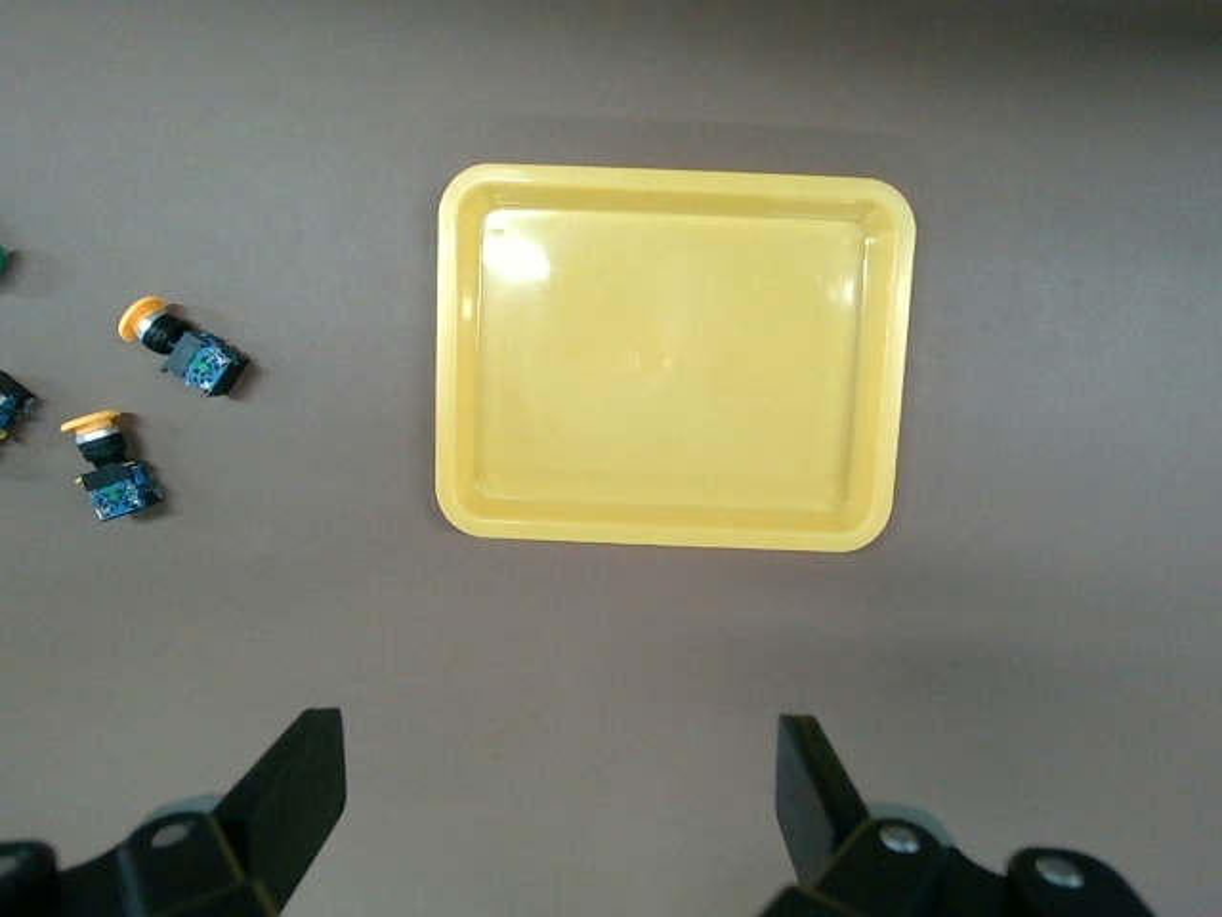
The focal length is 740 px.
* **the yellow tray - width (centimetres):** 34
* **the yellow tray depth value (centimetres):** 55
